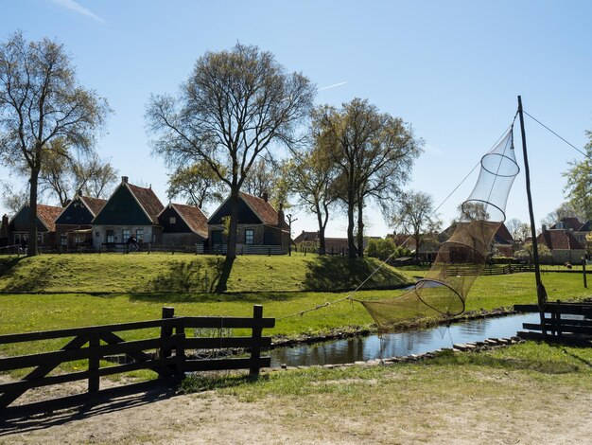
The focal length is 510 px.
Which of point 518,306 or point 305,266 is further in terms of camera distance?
point 305,266

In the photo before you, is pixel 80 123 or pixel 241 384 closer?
pixel 241 384

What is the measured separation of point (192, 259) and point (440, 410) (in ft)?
114

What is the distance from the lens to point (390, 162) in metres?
53.6

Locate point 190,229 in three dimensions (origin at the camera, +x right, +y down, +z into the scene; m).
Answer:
(-12.61, 0.85, 60.56)

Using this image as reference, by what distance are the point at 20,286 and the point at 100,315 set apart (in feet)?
51.6

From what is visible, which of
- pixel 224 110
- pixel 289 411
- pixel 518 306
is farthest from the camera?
pixel 224 110

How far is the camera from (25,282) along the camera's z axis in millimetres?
35000

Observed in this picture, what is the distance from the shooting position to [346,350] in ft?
56.3

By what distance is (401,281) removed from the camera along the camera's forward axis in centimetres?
4725

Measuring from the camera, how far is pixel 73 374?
343 inches

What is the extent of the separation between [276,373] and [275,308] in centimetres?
1554

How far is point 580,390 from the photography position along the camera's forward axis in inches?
378

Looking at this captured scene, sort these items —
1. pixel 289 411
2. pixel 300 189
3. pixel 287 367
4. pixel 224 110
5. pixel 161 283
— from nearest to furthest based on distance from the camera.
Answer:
pixel 289 411, pixel 287 367, pixel 161 283, pixel 224 110, pixel 300 189

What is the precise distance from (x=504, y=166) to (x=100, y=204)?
61703 millimetres

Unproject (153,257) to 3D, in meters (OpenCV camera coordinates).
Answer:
(-11.86, 2.88, 42.19)

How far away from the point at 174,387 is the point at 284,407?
8.54ft

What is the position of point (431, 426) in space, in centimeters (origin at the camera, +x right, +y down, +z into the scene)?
(201, 302, 751)

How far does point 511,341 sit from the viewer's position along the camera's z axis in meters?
16.2

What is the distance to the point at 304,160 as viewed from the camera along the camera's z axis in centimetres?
4906

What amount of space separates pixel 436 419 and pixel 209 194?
71235 millimetres

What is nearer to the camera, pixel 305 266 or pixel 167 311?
pixel 167 311

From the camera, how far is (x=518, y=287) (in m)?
42.7
